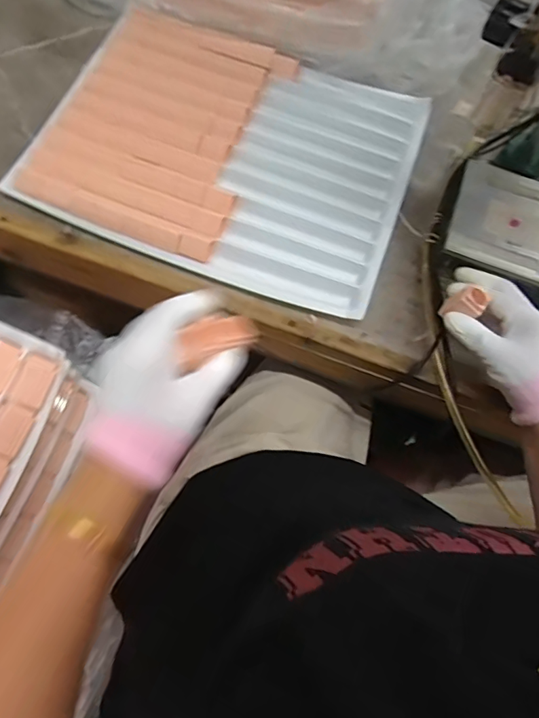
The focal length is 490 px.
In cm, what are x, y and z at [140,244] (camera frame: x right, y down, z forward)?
(-13.0, -11.6, 49.2)

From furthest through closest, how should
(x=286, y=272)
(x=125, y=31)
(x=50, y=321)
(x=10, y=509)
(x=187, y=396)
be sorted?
(x=50, y=321) > (x=125, y=31) > (x=286, y=272) > (x=10, y=509) > (x=187, y=396)

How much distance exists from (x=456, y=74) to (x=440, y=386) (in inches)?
15.79

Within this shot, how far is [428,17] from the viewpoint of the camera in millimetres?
562

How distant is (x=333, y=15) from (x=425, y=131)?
16.4 centimetres

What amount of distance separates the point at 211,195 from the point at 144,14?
258 millimetres

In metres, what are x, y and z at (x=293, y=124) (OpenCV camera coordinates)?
(0.028, -0.272, 0.558)

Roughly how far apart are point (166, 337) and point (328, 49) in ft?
1.495

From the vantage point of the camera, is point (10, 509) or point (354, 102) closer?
point (10, 509)

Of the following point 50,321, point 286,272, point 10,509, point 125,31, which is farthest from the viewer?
point 50,321

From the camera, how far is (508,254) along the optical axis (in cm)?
48.1

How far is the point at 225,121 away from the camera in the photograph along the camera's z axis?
0.523 m

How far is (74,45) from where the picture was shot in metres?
0.582

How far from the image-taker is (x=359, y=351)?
18.32 inches

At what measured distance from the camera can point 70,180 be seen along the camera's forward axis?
0.497 meters

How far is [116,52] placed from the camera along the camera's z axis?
21.82 inches

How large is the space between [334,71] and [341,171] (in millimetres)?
139

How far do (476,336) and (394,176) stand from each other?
0.234 m

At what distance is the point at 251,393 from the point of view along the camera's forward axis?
547 mm

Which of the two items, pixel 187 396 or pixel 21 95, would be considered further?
pixel 21 95

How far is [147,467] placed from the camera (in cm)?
28.5

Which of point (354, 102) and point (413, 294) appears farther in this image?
point (354, 102)

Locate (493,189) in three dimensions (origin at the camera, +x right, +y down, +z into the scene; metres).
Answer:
(0.234, -0.178, 0.505)
